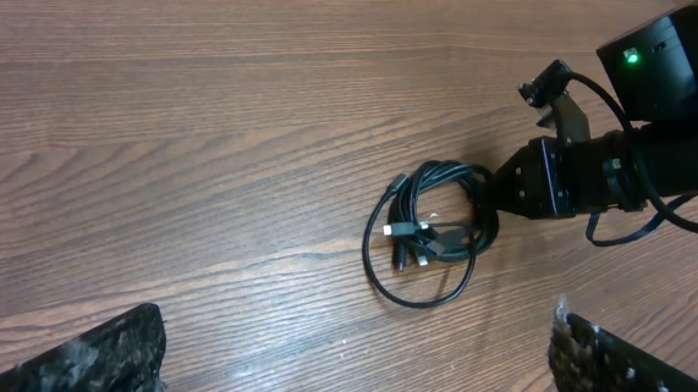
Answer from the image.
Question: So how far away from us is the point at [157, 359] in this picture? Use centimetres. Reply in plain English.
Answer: Along the camera's viewing axis, the point at [157, 359] is 9.5 cm out.

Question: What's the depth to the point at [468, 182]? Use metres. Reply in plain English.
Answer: The point at [468, 182] lies at roughly 0.414 m from the camera.

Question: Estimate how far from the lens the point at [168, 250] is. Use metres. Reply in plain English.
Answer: The distance from the camera to the point at [168, 250] is 0.311 m.

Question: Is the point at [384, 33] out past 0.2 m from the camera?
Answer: Yes.

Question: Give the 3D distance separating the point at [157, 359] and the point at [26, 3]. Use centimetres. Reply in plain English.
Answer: Between the point at [157, 359] and the point at [26, 3], the distance is 42.3 cm.

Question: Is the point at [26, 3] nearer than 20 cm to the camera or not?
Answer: No.

